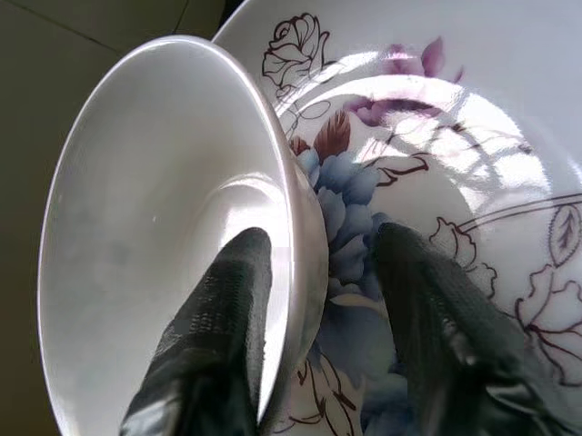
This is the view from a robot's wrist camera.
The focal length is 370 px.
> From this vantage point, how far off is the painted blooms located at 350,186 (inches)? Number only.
5.0
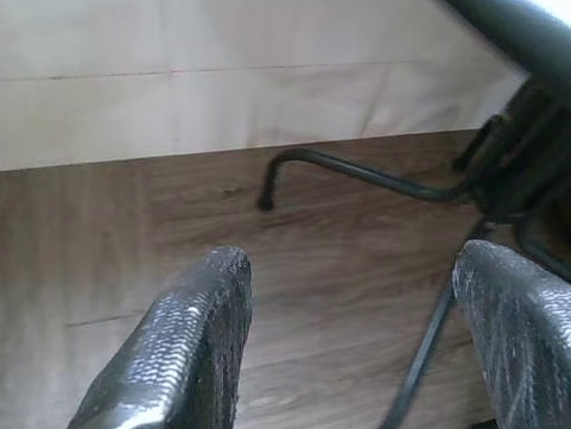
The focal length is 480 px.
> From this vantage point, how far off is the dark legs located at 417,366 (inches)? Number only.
22.8
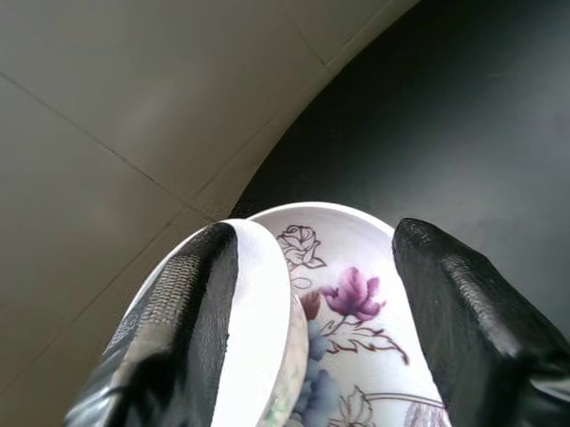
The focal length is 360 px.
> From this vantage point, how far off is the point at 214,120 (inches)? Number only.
13.2
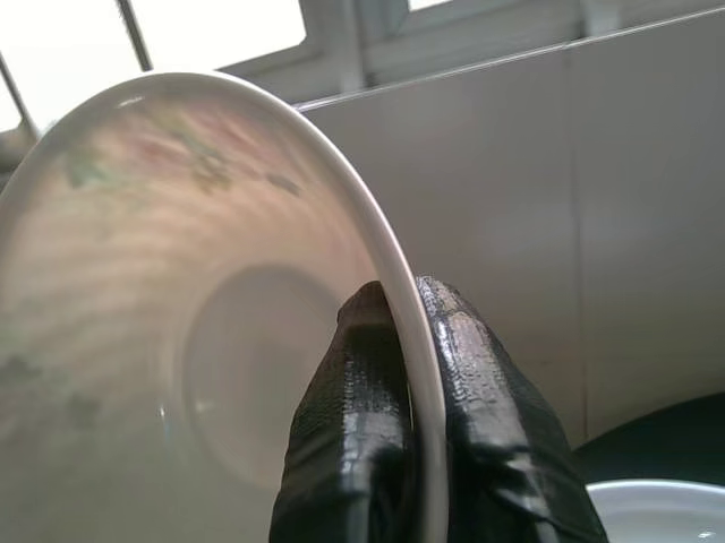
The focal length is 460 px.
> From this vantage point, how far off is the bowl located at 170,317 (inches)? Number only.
6.1
